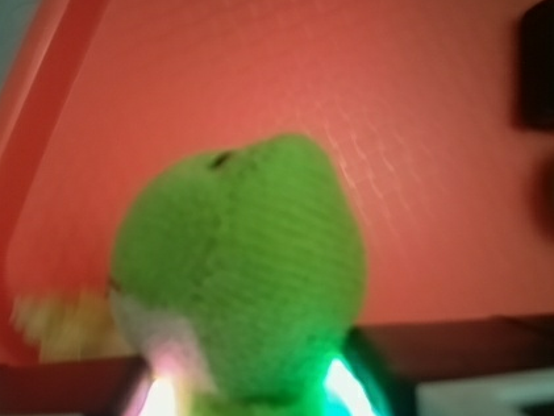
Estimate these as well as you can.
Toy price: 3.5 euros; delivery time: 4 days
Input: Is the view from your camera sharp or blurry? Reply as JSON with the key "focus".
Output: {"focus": "blurry"}
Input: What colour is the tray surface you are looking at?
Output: Red, slightly orange
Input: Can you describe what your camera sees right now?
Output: A blurry close-up shows a green fabric soft toy near my gripper, over a red tray, with bright lights at the bottom and dark shapes at the right edge.
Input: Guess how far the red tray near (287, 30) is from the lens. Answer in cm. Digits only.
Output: 18.7
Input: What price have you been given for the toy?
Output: 3.5 euros
